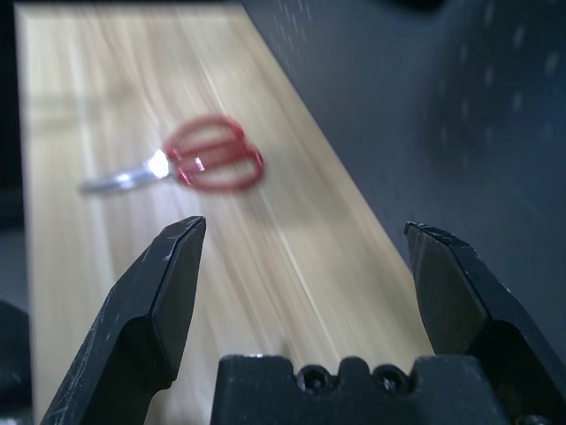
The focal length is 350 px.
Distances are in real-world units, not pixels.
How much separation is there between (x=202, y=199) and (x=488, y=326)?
0.265 m

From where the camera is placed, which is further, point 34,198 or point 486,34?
point 34,198

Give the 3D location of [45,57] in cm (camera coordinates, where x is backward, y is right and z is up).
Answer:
(-38.5, -25.7, 16.7)

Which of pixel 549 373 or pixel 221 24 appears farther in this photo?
pixel 221 24

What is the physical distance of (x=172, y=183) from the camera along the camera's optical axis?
0.319 meters

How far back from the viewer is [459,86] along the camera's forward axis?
8.95 inches

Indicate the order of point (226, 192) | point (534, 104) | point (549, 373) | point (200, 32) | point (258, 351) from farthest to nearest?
point (200, 32), point (226, 192), point (258, 351), point (534, 104), point (549, 373)

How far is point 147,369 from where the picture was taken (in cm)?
8.6

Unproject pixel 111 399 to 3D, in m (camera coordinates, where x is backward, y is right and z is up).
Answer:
(-0.070, -0.034, -0.038)

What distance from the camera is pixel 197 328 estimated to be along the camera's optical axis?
24.6cm

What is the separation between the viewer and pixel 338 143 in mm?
368

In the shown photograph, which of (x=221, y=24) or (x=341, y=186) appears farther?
(x=221, y=24)

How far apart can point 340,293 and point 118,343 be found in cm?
22.5

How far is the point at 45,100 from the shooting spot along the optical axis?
0.350 m

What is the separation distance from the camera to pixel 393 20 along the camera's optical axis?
0.264m

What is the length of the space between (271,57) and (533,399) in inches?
18.31

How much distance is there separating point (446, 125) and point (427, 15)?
7.5 cm

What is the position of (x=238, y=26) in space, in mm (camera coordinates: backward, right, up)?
(-491, -56, 258)

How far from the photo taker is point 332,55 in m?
0.342

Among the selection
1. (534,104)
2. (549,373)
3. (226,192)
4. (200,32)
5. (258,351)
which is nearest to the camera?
(549,373)

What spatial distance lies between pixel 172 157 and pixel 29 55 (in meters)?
0.213

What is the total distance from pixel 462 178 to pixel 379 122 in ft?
0.303

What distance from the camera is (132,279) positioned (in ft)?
0.296
